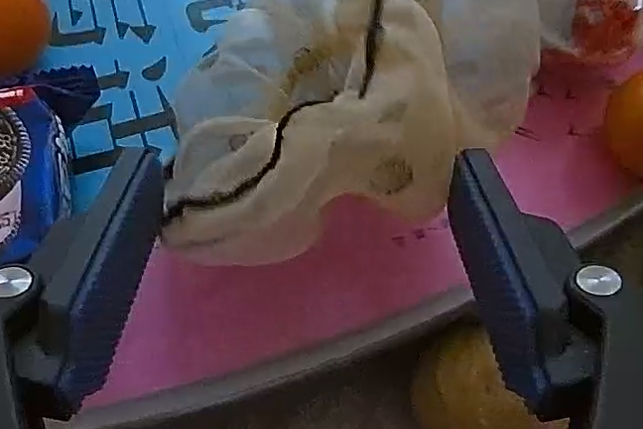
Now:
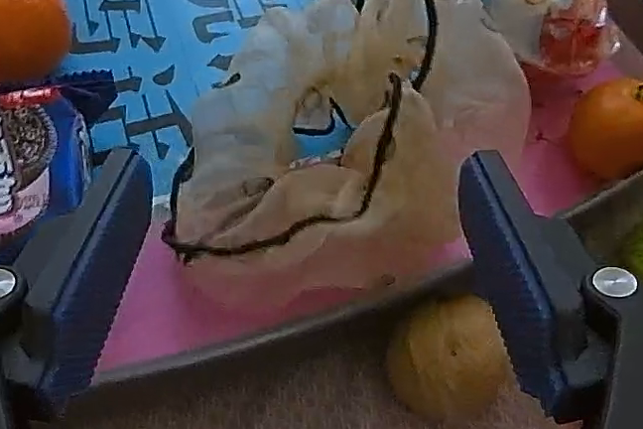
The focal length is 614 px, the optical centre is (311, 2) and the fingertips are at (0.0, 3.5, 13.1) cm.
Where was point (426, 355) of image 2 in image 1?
[455, 386]
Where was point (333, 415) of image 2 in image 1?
out of view
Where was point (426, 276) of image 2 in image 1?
[447, 295]
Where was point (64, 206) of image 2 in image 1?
[37, 223]
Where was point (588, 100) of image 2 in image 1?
[625, 91]
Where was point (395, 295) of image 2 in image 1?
[417, 321]
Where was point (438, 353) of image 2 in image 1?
[468, 384]
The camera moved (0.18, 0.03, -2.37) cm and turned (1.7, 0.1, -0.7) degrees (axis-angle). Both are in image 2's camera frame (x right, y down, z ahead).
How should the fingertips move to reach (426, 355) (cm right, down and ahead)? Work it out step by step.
Match in image 1: (455, 386)
Lens distortion: too large to triangulate
Depth ≈ 13.2 cm
Right of the camera ≈ 2.9 cm
Down from the camera ≈ 8.7 cm
From the fingertips = (right, down, depth) - fingertips = (2.9, 8.7, 13.2) - (0.0, 3.5, 13.1) = (2.9, 5.2, 0.1) cm
Between the fingers? no
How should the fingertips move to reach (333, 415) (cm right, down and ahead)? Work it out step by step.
Match in image 1: out of view, so can't triangulate
Depth ≈ 13.5 cm
Right of the camera ≈ 0.6 cm
Down from the camera ≈ 10.8 cm
From the fingertips = (right, down, depth) - fingertips = (0.6, 10.8, 13.5) - (0.0, 3.5, 13.1) = (0.6, 7.3, 0.4) cm
Between the fingers? no
